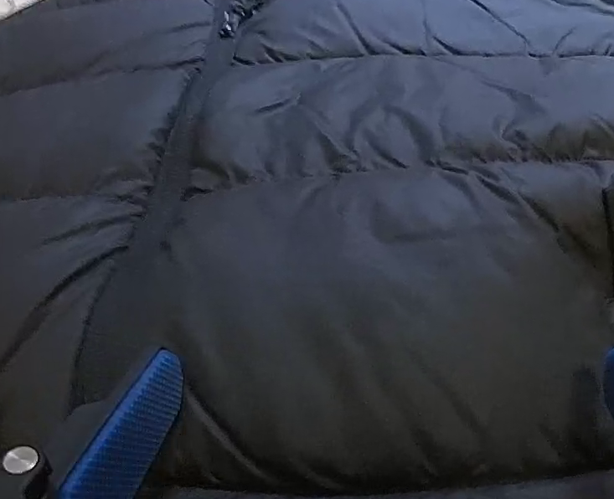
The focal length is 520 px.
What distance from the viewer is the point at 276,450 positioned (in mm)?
111

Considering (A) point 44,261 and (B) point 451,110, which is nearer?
(A) point 44,261

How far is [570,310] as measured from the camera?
0.128 m

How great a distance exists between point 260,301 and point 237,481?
47 mm

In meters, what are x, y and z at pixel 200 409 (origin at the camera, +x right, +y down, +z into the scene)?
(-0.026, 0.038, 0.117)

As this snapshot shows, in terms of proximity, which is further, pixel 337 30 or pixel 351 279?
pixel 337 30

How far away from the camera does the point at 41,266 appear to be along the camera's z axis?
160mm

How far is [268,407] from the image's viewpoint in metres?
0.116

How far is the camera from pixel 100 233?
0.578ft

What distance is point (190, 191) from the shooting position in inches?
7.71

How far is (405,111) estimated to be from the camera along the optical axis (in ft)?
0.656

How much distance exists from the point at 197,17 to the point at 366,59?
0.130 m

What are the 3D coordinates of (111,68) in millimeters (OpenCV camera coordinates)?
(-114, -99, 267)

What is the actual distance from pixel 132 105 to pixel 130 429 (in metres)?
0.176

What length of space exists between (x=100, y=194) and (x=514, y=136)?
6.35 inches

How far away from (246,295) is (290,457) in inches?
1.74

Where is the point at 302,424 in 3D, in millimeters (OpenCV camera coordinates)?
(-2, 40, 113)

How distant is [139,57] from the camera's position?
0.272 meters

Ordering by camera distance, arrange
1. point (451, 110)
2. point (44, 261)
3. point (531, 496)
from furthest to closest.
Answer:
point (451, 110) > point (44, 261) > point (531, 496)

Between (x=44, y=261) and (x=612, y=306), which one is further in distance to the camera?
(x=44, y=261)

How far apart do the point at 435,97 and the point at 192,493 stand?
0.570 feet

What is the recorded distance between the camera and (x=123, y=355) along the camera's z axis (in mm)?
132

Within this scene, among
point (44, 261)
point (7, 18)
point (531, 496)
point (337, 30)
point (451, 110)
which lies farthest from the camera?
point (7, 18)
